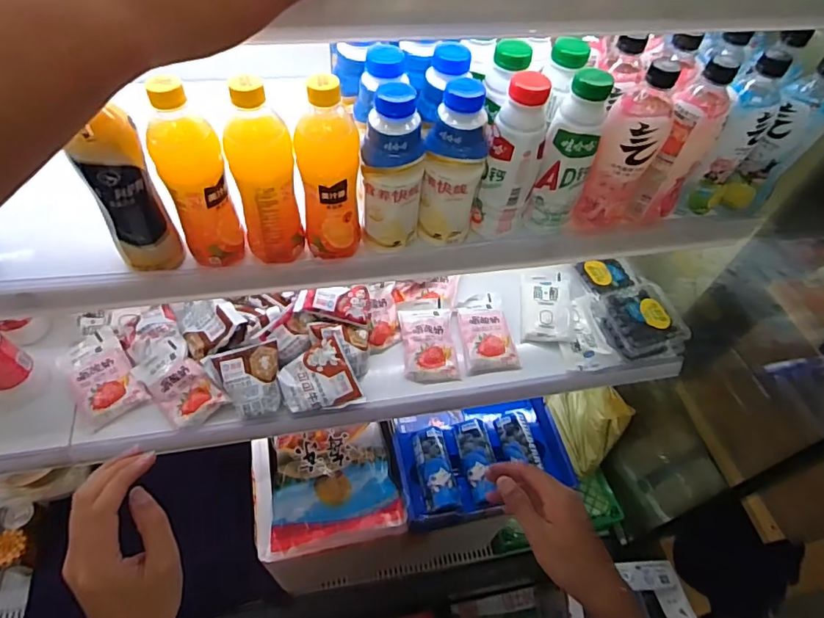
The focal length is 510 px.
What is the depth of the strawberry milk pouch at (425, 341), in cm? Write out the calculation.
Edge pixels: (424, 309), (433, 383)
Physical size ≈ 12.4 cm
Size in the image = √((433 − 424)² + (383 − 309)²) = 75 px
Distance from the camera = focal length × physical size / size in the image = 510 × 12.4 / 75 = 84.3 cm
